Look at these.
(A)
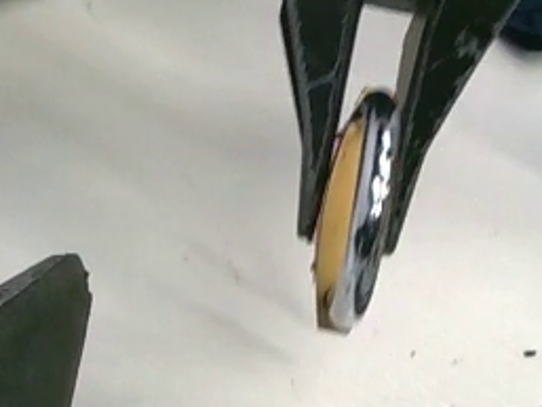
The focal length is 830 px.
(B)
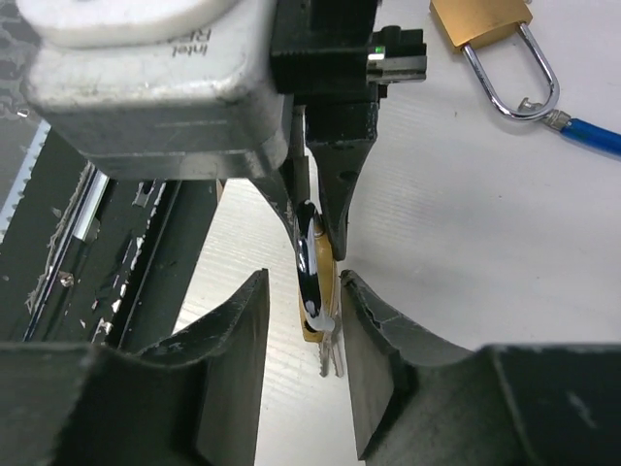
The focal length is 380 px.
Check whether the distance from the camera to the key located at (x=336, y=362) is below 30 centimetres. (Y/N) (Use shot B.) Y.
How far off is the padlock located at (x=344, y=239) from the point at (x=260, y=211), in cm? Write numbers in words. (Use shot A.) Twenty centimetres.
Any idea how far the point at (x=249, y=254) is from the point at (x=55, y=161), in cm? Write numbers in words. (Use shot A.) Ten centimetres.
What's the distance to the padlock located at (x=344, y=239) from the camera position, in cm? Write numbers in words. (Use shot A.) Twenty-one centimetres.
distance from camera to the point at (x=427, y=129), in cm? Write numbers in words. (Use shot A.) Twenty-two centimetres.
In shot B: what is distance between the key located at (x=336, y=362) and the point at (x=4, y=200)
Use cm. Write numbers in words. Twenty-nine centimetres.
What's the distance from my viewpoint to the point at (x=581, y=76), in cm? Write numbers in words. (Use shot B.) Twenty-seven centimetres.
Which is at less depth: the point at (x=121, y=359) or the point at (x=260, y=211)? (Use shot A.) The point at (x=121, y=359).
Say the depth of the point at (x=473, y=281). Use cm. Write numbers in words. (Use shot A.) Forty centimetres.
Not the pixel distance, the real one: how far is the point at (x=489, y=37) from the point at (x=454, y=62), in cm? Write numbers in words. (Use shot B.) Three centimetres.
